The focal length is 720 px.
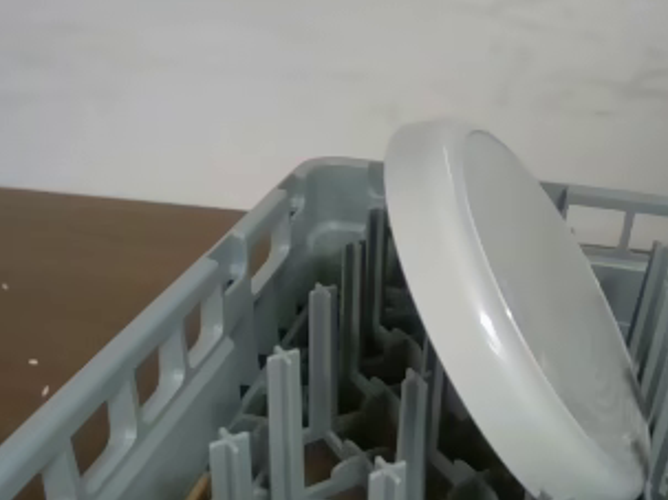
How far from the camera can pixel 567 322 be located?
11.19 inches

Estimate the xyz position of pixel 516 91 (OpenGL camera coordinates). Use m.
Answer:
(0.147, 0.127, -0.571)

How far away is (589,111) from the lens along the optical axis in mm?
565

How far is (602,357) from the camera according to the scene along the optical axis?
0.998 feet

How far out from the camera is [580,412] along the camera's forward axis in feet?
0.773

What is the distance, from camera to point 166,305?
29.5cm

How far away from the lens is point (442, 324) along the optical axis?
0.222 metres

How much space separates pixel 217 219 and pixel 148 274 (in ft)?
0.353

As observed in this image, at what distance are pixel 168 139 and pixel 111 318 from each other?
213 mm

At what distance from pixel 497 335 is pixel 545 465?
0.046 m

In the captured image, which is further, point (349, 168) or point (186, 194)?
point (186, 194)

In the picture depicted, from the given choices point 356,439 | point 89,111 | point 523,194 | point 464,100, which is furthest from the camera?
point 89,111

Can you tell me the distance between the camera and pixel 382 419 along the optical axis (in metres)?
0.363

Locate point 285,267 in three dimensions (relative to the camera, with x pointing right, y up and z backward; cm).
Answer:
(-2.7, -1.1, -42.8)

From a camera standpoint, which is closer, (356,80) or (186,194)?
(356,80)

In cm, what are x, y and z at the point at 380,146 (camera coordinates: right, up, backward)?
(4.0, 8.6, -61.1)

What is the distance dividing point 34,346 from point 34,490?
13.2 centimetres

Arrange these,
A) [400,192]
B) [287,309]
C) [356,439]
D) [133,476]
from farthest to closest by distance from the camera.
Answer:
[287,309], [356,439], [133,476], [400,192]

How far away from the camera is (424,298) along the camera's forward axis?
0.225 meters

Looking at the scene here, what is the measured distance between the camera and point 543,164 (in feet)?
1.930

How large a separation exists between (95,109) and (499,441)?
0.529 metres

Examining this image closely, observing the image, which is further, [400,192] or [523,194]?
[523,194]

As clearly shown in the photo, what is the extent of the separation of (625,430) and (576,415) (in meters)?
0.060
